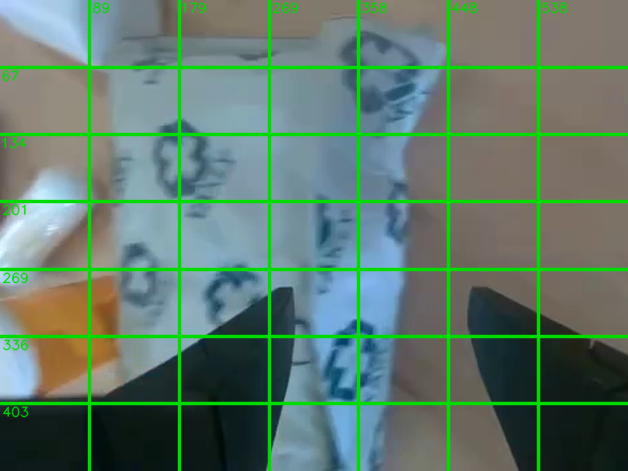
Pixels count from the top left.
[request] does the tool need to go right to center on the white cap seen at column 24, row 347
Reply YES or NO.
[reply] NO.
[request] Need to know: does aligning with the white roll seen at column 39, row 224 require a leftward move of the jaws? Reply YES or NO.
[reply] YES.
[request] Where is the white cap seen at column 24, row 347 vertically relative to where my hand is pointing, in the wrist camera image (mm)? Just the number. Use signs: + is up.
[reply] -37
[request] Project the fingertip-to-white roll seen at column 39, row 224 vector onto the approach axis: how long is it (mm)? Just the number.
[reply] 98
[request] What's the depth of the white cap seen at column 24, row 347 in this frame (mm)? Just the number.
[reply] 154
